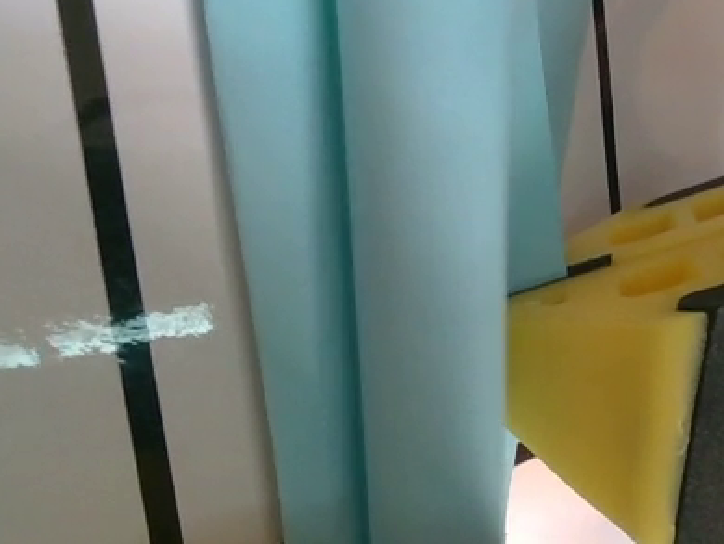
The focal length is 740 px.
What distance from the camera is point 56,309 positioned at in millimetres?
81

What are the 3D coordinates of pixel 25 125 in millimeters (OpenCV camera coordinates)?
(-35, -15, 80)

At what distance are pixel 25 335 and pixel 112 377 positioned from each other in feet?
0.033

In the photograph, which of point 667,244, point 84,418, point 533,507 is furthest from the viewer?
point 533,507

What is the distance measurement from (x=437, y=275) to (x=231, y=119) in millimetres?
32

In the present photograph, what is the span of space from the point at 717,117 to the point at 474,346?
11.6 cm

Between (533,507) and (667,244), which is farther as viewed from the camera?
(533,507)

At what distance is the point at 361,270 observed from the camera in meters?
0.096

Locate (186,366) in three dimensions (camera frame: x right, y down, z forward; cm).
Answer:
(-2.1, 1.1, 8.9)

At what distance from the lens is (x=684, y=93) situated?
0.164 meters

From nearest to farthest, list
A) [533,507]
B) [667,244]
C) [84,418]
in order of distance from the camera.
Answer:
[84,418]
[667,244]
[533,507]

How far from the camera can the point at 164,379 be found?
0.287 ft

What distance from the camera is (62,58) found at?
0.271ft

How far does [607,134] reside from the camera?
145mm

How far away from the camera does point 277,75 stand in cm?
9.5

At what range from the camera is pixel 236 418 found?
0.305 feet

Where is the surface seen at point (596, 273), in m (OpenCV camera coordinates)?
(0.035, 0.000, 0.106)

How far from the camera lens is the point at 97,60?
85 mm

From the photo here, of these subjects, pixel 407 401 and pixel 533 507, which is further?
pixel 533 507

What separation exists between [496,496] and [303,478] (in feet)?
0.088

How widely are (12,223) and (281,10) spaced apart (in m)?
0.041

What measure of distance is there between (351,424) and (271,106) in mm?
43
